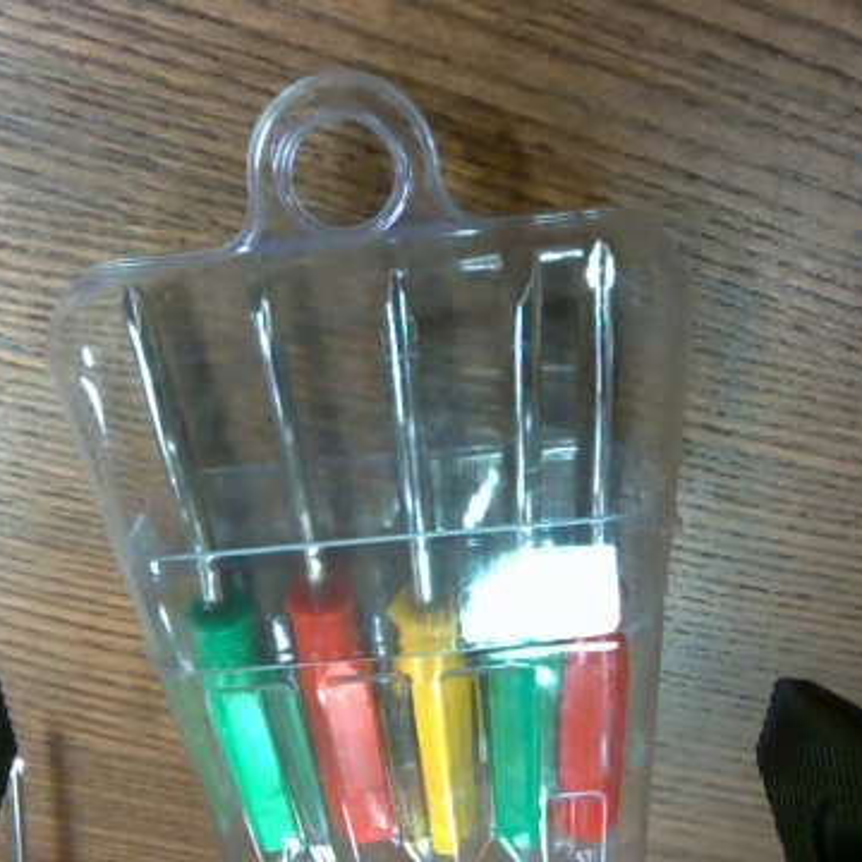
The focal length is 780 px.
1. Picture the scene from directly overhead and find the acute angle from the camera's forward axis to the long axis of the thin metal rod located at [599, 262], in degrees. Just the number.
3
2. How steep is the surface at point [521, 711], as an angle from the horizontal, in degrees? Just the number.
10
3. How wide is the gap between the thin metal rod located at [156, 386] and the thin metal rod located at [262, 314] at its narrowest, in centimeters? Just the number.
1.3
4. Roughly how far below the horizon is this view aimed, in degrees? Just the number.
61
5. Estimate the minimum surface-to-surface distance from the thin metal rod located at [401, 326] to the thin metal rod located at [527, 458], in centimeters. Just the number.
1.2
